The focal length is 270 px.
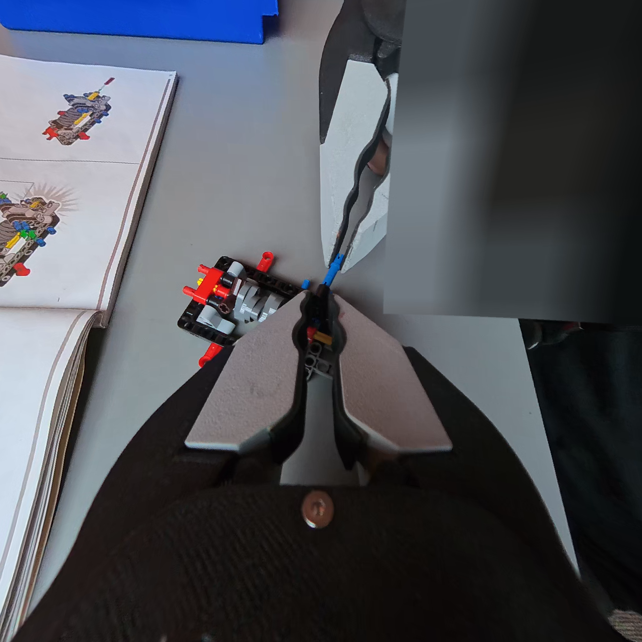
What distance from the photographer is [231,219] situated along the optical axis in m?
0.21

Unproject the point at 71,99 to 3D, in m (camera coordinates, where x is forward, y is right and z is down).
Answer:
(0.241, -0.223, -0.198)

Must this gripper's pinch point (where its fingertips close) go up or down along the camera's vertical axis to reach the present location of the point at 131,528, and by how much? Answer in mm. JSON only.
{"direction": "down", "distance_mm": 54}

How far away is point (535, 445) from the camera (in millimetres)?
162

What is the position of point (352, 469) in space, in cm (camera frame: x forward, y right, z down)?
(14.9, 1.7, 8.2)

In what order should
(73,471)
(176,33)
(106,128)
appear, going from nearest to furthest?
(73,471) → (106,128) → (176,33)

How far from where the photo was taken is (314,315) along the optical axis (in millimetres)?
155

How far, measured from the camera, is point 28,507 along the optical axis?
12.3cm

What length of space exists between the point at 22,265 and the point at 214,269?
5.18 inches

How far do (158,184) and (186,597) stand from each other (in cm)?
25.7

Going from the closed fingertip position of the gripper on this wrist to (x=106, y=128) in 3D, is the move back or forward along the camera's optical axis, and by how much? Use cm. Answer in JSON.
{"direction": "forward", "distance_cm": 7.8}

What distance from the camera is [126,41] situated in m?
0.29

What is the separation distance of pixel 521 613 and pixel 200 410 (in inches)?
2.84

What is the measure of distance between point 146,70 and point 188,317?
28.0 cm

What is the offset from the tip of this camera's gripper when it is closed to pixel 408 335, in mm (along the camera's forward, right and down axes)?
(32, 60, 25)

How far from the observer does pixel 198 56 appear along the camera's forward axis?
0.29 m

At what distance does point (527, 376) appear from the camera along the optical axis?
0.588 feet

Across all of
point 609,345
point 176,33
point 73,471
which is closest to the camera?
point 73,471

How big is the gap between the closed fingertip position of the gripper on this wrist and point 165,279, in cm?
11.3

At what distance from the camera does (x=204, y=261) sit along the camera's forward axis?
0.19 meters

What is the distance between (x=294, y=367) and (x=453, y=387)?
4.9 centimetres

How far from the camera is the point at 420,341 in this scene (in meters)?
0.18

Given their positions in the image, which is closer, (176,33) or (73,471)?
(73,471)

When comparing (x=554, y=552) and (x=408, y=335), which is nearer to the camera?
(x=554, y=552)

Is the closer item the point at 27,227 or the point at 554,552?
the point at 554,552

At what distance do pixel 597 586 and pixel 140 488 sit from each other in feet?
1.24

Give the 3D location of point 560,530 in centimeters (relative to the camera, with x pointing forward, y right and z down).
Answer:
(14.5, 12.9, 11.3)
